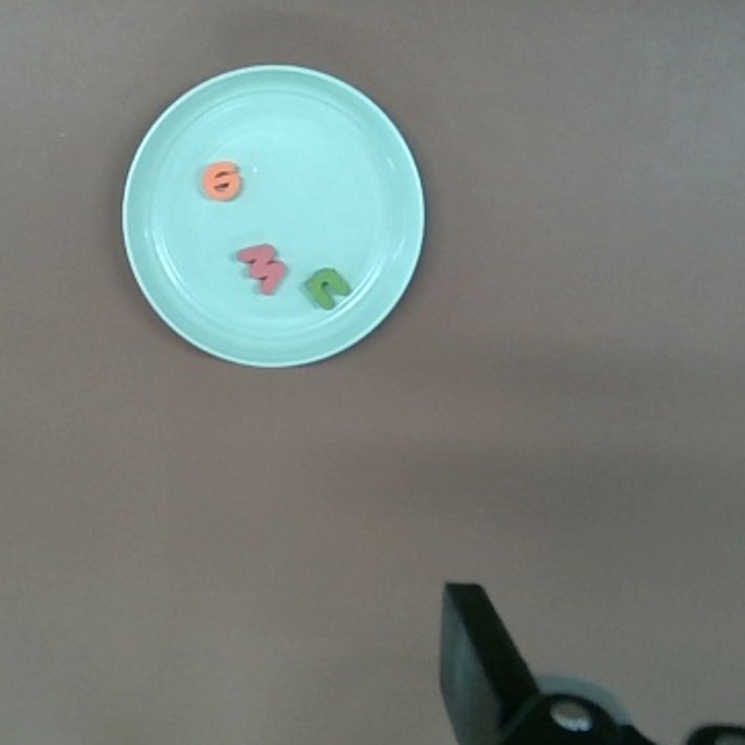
> Any idea how wide the blue plate located at 331,196 is (centimetres)? Roughly is fine. Spell it out.
twenty centimetres
